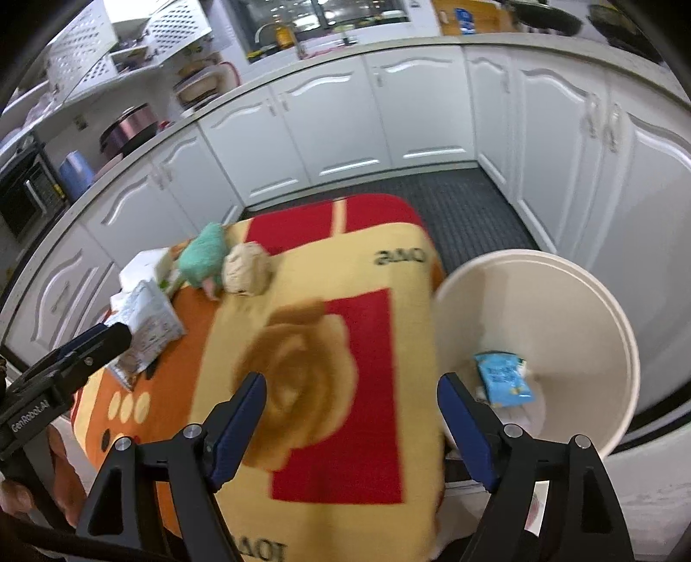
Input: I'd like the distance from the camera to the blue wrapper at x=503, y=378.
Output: 37 cm
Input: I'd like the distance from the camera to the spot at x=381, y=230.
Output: 26 cm
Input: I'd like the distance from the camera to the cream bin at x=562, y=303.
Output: 27 cm
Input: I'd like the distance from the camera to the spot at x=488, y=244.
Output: 88 cm
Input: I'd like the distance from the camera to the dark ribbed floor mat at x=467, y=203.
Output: 105 cm
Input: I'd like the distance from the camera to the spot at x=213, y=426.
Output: 7 cm
